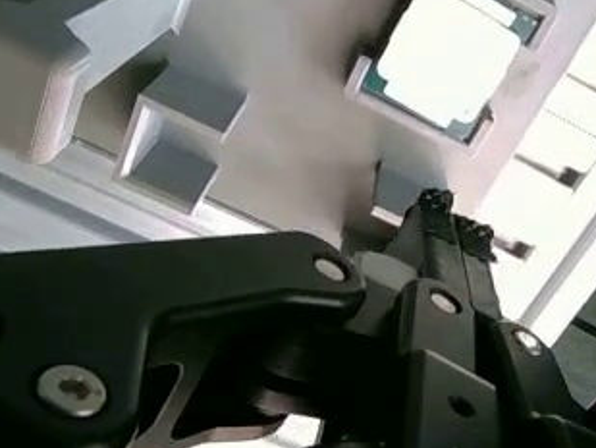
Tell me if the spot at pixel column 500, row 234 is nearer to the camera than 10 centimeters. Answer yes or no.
No
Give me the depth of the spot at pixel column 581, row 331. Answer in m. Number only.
1.328
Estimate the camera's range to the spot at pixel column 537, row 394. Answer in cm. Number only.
10.7
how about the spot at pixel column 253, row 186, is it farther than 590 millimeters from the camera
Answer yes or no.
No
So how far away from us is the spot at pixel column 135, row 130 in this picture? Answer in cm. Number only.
29.0
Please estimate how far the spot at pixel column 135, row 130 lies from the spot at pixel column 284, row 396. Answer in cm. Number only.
19.8
